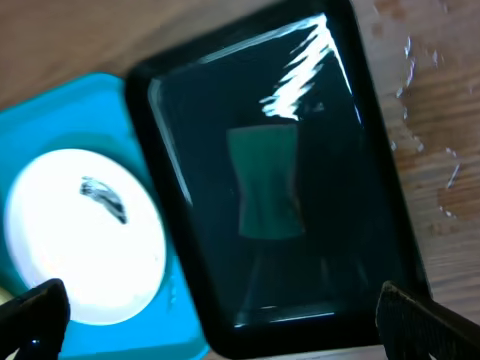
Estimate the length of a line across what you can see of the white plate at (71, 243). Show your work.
True span ≈ 19.2 cm
Opposite edges: (15, 182), (158, 288)
Span in pixels = sqrt((158 - 15)^2 + (288 - 182)^2) = 178 px
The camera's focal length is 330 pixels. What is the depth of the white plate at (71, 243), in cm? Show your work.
Distance from the camera = focal length * true span / span in pixels = 330 * 19.2 / 178 = 35.6 cm
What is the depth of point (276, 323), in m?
0.308
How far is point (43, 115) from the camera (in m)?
0.338
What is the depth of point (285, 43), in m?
0.262
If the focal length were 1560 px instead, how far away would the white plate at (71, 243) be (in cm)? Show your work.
Distance from the camera = focal length * true span / span in pixels = 1560 * 19.2 / 178 = 168.3 cm
